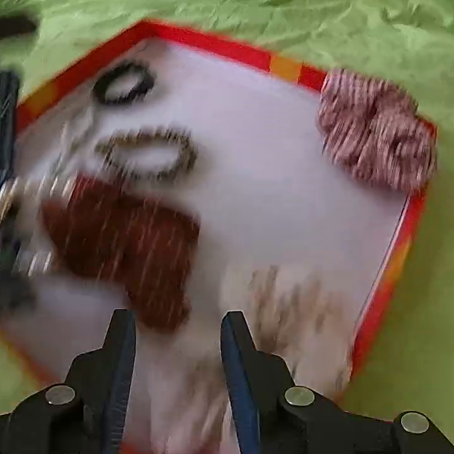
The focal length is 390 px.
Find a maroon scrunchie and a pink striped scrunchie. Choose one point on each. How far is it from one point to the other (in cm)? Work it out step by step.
Maroon scrunchie: at (132, 245), depth ≈ 16.4 cm
Pink striped scrunchie: at (374, 136), depth ≈ 20.4 cm
Gap in the image plane ≈ 14.8 cm
Depth gap = 20.4 − 16.4 = 4.0 cm
Total distance = √(gap in the image plane² + depth gap²) = √(14.8² + 4.0²) = 15.3 cm
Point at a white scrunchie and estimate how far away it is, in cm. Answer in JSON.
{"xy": [282, 309], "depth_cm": 14.7}
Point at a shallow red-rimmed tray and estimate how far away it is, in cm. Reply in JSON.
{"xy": [245, 51], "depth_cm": 28.5}
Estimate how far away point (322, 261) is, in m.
0.193
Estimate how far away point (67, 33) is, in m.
0.373
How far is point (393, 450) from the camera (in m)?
0.063
